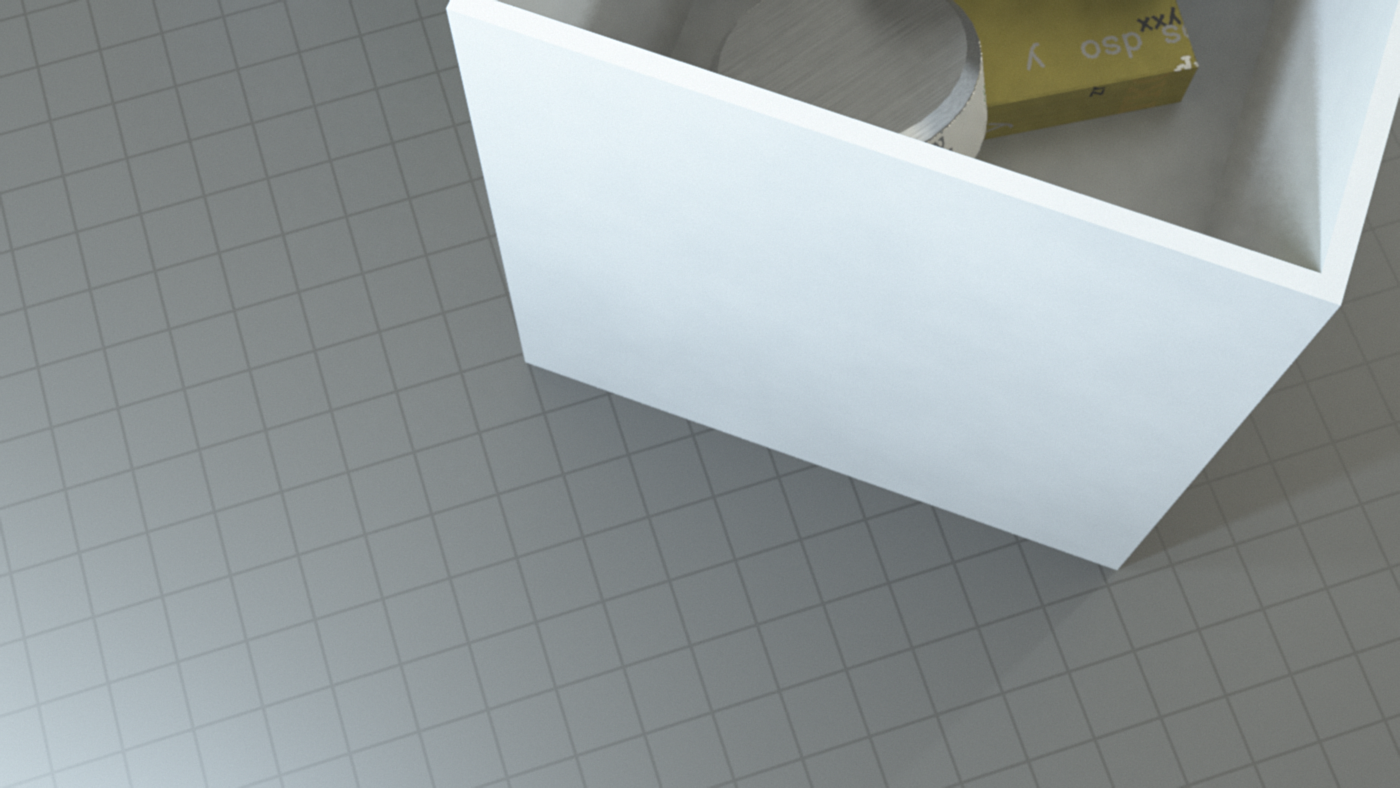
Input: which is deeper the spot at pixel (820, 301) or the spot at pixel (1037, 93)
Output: the spot at pixel (1037, 93)
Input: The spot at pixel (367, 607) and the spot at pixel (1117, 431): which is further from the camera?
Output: the spot at pixel (367, 607)
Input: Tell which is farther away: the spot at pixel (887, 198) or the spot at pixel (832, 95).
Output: the spot at pixel (832, 95)
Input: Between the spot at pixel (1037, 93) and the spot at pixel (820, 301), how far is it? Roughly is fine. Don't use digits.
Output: seven inches
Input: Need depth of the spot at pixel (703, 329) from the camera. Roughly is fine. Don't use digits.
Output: twenty-one inches
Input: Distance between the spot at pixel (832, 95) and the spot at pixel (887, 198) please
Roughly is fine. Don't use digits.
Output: six inches
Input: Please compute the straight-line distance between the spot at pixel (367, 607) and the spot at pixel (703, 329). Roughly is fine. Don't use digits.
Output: six inches
